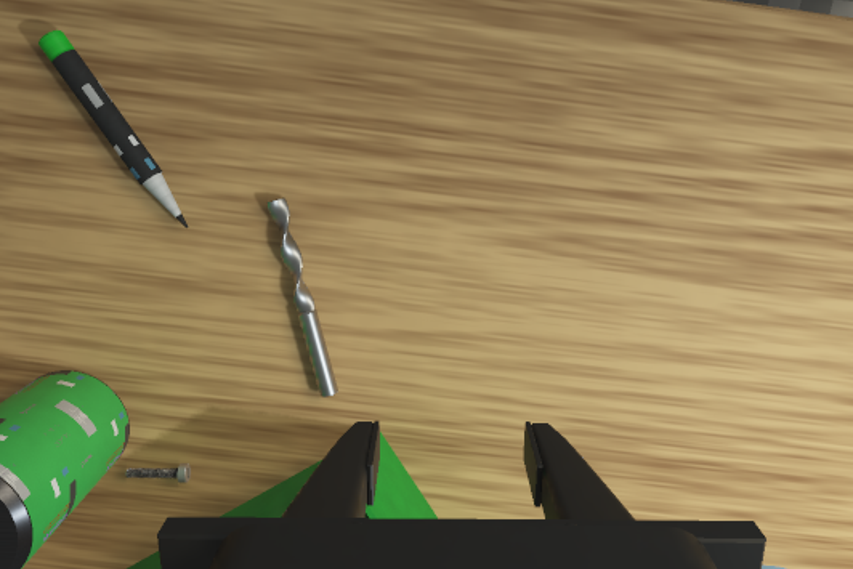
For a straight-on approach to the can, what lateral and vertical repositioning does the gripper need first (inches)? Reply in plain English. Roughly 7.5 inches to the left and 3.4 inches down.
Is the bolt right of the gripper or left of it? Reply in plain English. For the bolt, it's left.
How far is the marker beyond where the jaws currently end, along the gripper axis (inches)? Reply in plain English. That'd be 9.4 inches.
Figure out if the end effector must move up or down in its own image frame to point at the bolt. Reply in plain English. Direction: down.
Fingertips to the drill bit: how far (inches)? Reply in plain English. Around 10.1 inches, I'd say.
